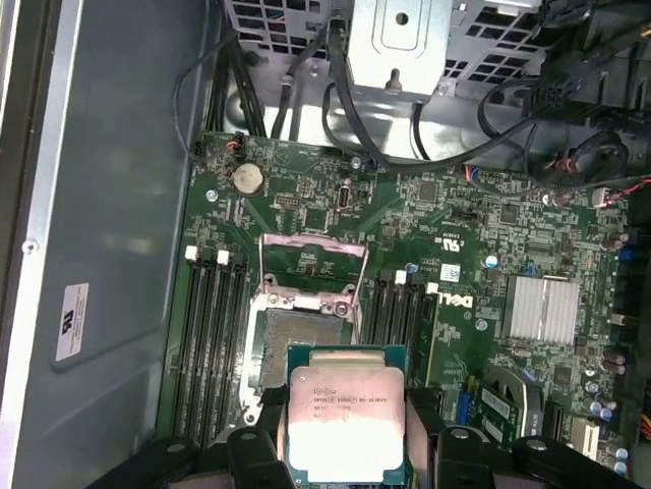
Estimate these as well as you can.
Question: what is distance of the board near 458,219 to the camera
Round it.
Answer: It's 0.28 meters away.

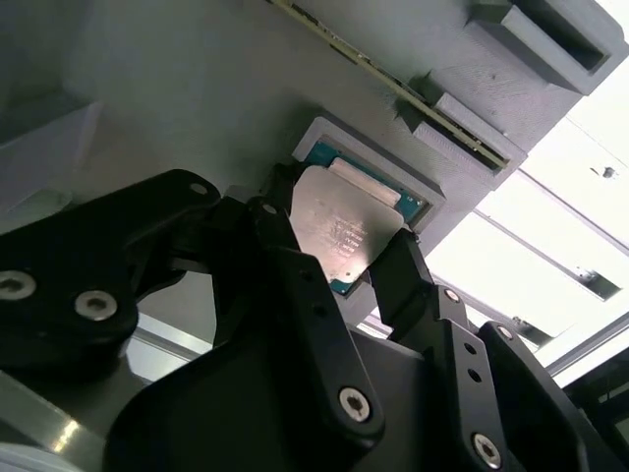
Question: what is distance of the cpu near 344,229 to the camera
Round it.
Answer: It's 0.14 meters away.

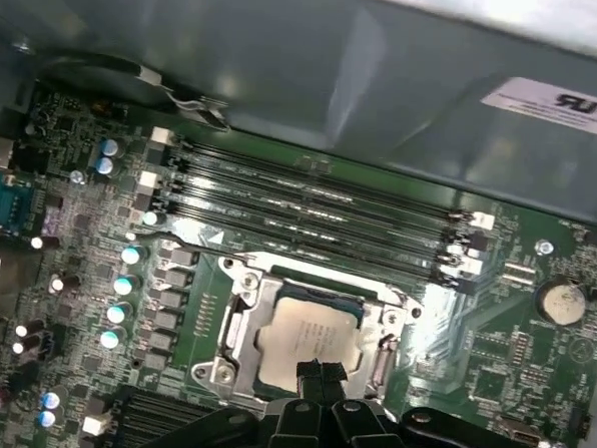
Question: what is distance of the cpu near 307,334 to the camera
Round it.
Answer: It's 0.19 meters away.

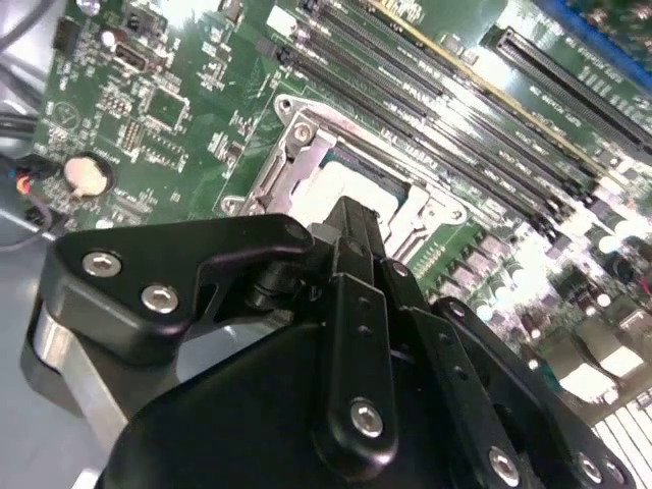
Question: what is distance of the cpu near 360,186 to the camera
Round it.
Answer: It's 0.18 meters away.

